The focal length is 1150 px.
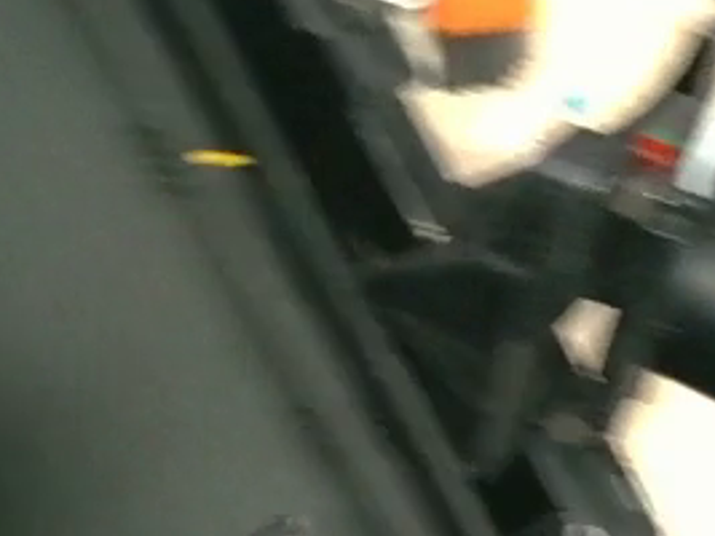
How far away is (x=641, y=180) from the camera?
257mm

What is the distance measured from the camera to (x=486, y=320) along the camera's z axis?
11.34 inches

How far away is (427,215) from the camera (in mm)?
352

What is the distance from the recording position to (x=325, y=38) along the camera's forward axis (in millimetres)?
347

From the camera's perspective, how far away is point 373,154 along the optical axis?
0.348 meters

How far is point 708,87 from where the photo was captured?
0.887 ft

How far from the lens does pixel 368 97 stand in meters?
0.349

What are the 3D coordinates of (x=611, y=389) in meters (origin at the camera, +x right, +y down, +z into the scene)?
(0.064, 0.031, 0.290)

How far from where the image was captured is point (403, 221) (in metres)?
0.350

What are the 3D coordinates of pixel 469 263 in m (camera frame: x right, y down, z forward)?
(0.027, -0.001, 0.282)

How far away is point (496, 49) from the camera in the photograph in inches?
19.69
